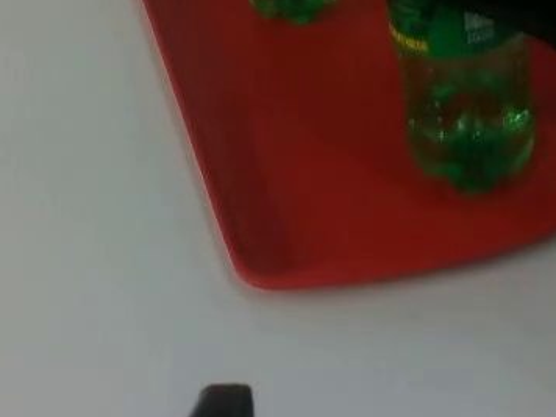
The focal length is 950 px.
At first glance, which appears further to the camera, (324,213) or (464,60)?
(324,213)

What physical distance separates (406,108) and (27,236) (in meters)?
0.212

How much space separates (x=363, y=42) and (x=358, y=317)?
7.54 inches

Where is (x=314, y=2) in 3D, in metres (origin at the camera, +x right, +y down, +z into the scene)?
(0.023, -0.127, 0.585)

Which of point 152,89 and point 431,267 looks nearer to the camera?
point 431,267

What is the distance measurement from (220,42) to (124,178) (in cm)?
11.5

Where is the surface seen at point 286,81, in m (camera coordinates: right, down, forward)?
(0.005, -0.075, 0.563)

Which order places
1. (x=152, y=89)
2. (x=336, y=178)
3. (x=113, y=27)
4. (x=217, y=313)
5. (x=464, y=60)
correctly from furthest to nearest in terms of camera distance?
(x=113, y=27)
(x=152, y=89)
(x=336, y=178)
(x=217, y=313)
(x=464, y=60)

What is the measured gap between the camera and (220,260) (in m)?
0.491

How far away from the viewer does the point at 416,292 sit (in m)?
0.468

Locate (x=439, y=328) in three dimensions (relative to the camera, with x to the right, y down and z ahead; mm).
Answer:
(76, 57, 455)

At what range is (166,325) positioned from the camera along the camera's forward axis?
1.543 feet

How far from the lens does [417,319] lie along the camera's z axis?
1.505ft

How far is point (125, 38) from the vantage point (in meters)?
0.606

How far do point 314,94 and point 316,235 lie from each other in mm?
102

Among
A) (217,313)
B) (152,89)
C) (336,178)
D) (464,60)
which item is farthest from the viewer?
(152,89)

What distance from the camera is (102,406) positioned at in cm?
44.7

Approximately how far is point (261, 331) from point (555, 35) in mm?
192

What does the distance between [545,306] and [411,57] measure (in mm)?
134

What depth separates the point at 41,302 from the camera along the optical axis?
0.487 m

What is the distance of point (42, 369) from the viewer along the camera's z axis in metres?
0.462

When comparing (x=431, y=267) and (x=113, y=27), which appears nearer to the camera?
(x=431, y=267)

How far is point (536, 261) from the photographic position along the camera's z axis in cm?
47.2
